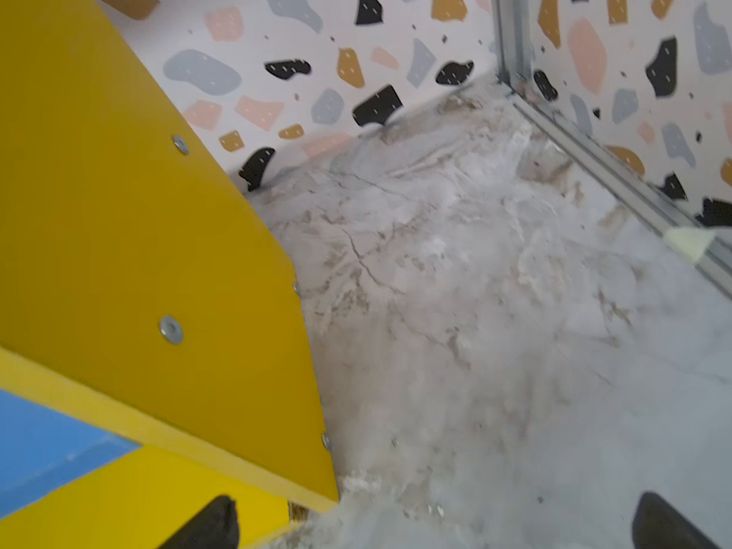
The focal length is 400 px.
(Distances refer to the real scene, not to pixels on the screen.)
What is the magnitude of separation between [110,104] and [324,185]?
238 millimetres

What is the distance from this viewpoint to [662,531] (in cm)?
7.2

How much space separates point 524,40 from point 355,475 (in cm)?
44.8

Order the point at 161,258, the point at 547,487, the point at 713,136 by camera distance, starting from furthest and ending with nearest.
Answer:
the point at 713,136 > the point at 547,487 > the point at 161,258

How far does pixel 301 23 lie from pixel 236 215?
225 millimetres

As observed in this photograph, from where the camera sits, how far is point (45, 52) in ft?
0.58

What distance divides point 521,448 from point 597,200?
0.19 meters

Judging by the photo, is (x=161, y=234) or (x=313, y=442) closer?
(x=161, y=234)

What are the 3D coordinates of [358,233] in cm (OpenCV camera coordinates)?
(-0.4, -3.3, 36.6)

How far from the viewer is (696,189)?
0.946ft

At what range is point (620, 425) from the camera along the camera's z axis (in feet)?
0.66

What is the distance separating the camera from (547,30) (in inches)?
15.88

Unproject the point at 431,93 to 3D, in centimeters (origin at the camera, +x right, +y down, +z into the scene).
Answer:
(8.1, -20.1, 47.7)

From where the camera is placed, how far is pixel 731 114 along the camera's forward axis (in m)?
0.24

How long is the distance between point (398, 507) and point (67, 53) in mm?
251

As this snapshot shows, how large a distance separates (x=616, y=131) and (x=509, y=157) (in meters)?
0.11

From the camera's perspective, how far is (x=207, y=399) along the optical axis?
163mm

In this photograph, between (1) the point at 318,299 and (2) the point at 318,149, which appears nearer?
(1) the point at 318,299

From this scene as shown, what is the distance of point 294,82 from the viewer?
43.9cm

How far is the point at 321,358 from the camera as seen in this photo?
301 mm

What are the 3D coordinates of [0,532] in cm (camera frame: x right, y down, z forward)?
(-23.5, 15.9, 30.6)

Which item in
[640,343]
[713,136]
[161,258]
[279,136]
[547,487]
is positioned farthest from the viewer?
[279,136]
